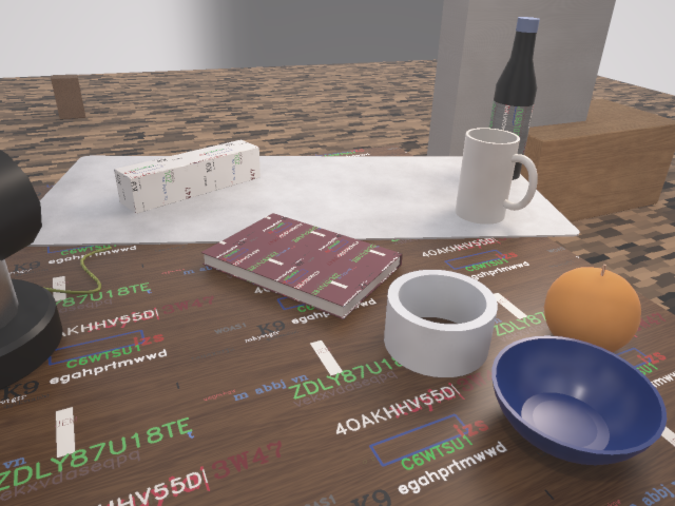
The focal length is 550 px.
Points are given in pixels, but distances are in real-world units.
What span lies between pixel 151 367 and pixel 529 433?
29.8cm

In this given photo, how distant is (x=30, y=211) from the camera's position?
1.419 feet

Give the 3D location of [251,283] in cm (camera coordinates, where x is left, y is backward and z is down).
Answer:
(8.7, -56.3, 3.1)

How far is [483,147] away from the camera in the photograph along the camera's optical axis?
25.79 inches

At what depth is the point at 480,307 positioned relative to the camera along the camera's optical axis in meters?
0.480

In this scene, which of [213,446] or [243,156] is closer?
[213,446]

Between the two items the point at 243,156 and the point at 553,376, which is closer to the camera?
the point at 553,376

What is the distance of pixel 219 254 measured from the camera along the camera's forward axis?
0.584m

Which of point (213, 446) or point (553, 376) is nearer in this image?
point (213, 446)

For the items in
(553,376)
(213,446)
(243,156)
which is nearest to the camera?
(213,446)

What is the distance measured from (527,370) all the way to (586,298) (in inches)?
3.09

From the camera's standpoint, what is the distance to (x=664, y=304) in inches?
71.37

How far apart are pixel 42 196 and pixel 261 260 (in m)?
0.363

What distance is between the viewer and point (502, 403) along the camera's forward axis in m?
0.372

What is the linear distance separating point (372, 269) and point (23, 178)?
0.316 m

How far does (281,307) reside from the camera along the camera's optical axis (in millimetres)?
532

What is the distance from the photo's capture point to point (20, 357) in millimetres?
430

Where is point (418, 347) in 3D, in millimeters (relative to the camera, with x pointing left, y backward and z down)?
(-66, -442, 77)

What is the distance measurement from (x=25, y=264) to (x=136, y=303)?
15.2 centimetres

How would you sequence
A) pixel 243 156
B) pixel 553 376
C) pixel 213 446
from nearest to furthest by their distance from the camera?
1. pixel 213 446
2. pixel 553 376
3. pixel 243 156

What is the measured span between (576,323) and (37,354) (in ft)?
1.432

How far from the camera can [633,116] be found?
96.22 inches

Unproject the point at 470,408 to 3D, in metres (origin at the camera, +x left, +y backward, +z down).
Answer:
(-0.104, -0.419, 0.121)
